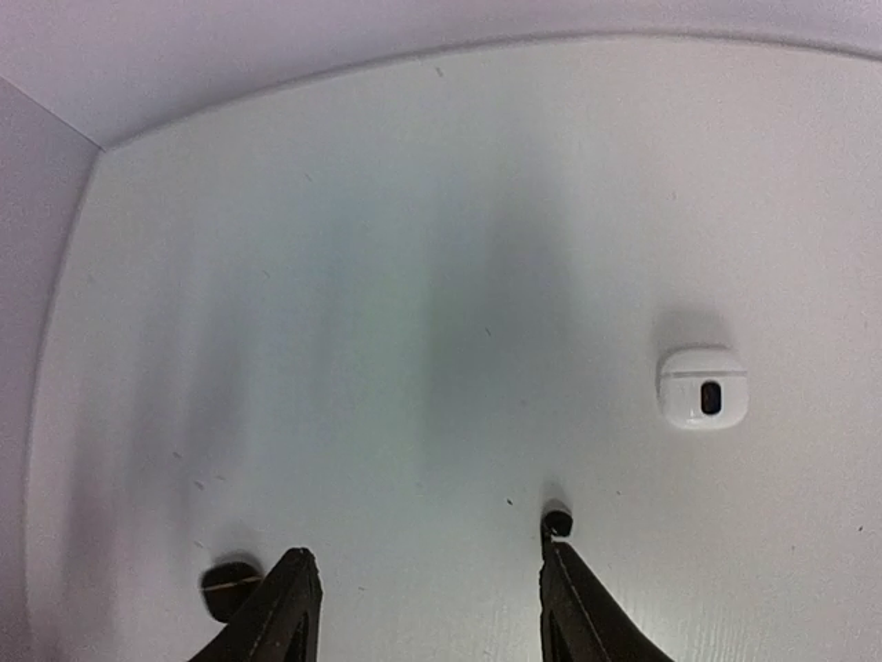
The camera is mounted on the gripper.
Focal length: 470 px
**Would you be wrong to say the white case near <702, 388> is in neither the centre nor the right of the picture?
A: yes B: no**
A

**Would the centre of the photo get closer to the white case near <702, 388> if the white case near <702, 388> were nudged slightly leftward?
A: yes B: no**
A

